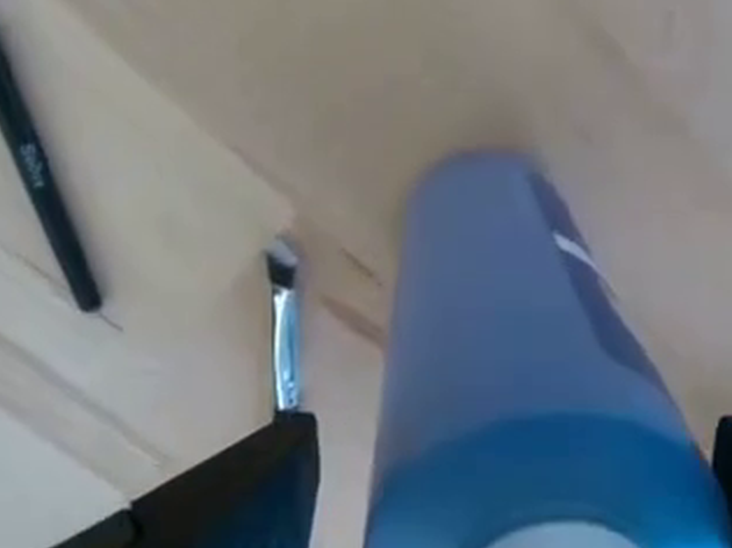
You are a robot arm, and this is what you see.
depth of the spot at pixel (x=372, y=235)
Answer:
Around 0.223 m.
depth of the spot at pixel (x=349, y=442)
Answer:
Around 0.250 m.
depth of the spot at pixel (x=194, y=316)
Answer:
Around 0.238 m.
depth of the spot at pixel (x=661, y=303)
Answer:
Around 0.223 m.
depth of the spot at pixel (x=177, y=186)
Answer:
Around 0.223 m.
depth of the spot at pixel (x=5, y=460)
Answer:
Around 0.264 m.
